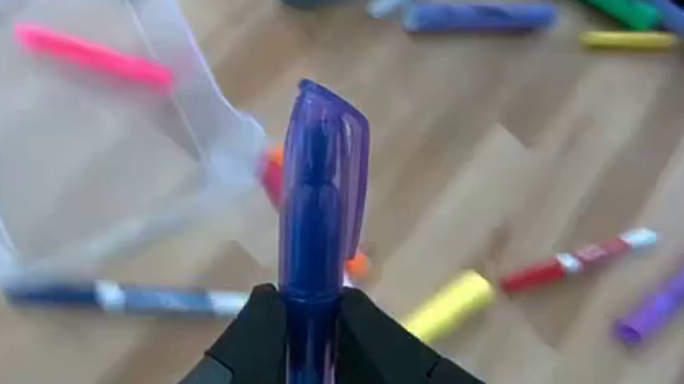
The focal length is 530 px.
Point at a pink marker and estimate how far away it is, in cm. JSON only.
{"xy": [87, 54], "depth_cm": 30.1}
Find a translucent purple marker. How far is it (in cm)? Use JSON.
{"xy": [640, 325], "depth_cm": 36.2}
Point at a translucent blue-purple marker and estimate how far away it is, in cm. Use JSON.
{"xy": [326, 136], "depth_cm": 9.0}
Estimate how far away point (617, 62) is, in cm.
41.2
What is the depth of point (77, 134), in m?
0.301
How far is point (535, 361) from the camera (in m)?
0.353
